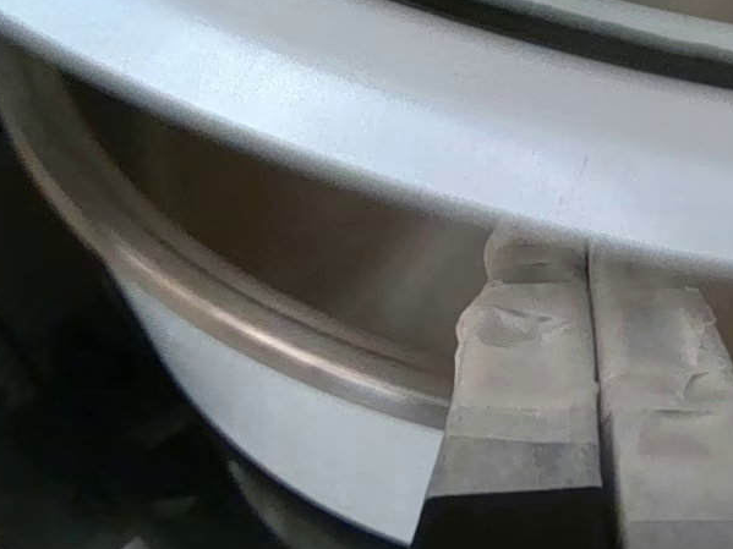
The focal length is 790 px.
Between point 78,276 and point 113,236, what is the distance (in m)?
0.146

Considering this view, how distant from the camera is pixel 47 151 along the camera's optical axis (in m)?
0.155

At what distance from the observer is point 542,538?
7.1cm

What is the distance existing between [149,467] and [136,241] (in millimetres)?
117

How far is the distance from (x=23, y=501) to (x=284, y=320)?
5.62 inches

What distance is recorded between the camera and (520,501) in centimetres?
7.4

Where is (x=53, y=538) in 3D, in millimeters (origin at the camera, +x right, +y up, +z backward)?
(-81, -69, -231)

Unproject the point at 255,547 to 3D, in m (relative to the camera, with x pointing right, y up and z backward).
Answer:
(-0.028, -0.073, -0.225)

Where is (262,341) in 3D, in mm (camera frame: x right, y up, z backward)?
(-16, -10, -131)

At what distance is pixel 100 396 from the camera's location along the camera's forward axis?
254 mm

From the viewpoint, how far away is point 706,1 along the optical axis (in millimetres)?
295

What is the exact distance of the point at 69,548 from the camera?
229 mm

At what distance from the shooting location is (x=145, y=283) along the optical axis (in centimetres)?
14.0

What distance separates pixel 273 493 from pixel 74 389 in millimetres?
71

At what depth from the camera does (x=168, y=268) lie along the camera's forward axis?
0.455ft

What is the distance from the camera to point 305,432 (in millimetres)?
164
